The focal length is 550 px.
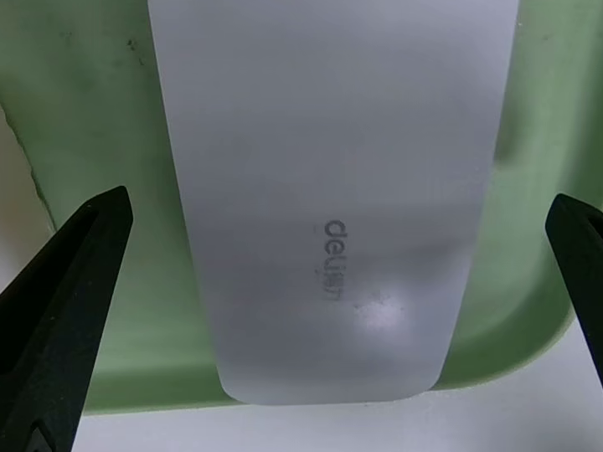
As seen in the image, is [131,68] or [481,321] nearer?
[131,68]

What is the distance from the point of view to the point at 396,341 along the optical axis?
138 mm

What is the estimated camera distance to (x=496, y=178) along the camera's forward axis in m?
0.145

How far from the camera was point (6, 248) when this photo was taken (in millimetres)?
122

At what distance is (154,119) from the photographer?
0.426 feet

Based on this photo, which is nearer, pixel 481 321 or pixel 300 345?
pixel 300 345

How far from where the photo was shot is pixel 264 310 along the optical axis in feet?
0.424

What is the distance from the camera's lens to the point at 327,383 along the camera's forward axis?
149mm

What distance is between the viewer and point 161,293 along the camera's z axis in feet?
0.533

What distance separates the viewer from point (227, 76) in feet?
0.319

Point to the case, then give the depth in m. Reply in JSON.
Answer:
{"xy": [328, 158], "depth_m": 0.107}

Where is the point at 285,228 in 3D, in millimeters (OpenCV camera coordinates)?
(-4, 1, 115)

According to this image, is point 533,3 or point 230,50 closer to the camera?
point 230,50

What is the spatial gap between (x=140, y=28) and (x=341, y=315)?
3.13 inches

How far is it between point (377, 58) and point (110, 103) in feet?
0.215

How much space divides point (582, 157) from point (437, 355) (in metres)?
0.063

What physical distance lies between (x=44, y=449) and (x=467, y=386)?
0.134m

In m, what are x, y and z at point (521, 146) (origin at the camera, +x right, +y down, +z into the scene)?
(0.056, -0.020, 0.140)
